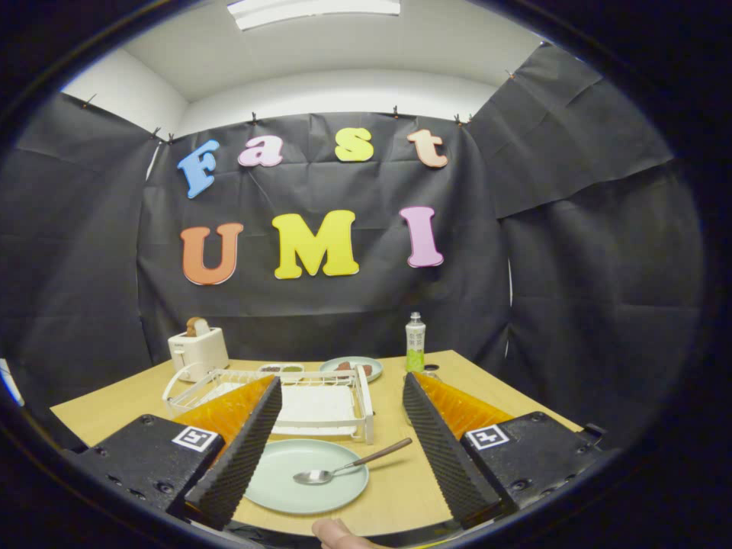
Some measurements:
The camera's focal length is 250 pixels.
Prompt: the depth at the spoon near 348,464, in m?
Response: It's roughly 0.235 meters from the lens.

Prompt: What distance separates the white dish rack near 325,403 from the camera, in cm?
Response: 47.1 centimeters, roughly.

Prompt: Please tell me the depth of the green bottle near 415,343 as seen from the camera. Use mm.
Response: Approximately 678 millimeters.

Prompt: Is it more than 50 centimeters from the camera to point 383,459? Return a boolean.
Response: false

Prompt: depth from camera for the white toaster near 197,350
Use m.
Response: I'd say 0.534 meters.

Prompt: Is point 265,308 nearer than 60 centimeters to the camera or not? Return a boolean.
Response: false

